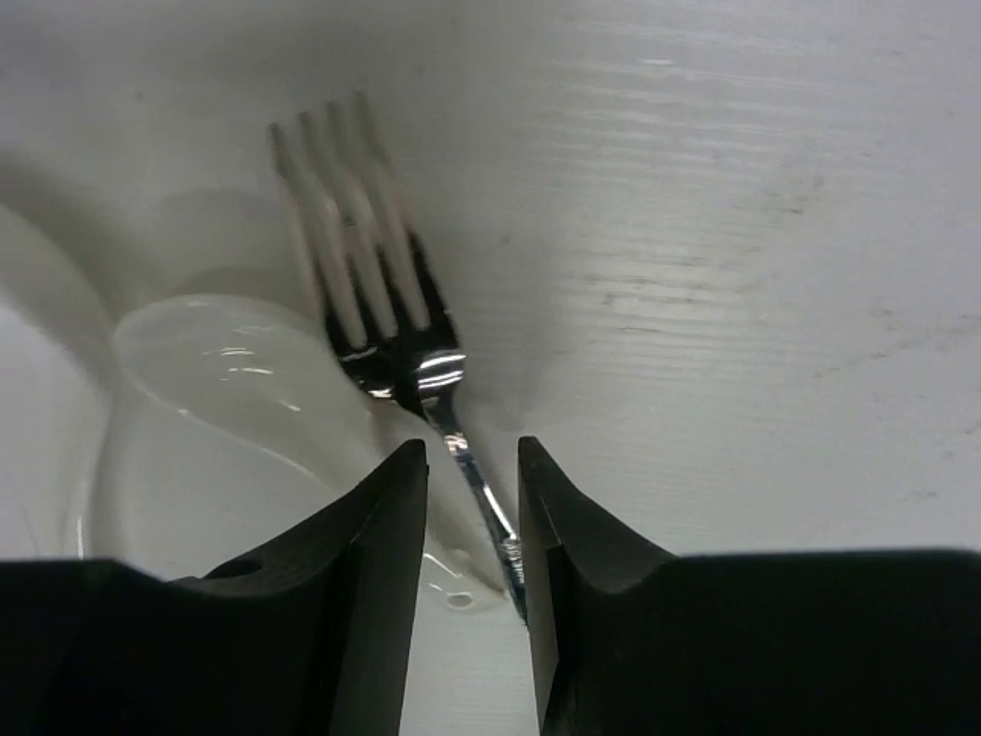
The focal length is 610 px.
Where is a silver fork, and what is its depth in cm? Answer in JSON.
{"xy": [373, 290], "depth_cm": 13.2}
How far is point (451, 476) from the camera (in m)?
0.165
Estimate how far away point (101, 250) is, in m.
0.129
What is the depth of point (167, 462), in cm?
16.2
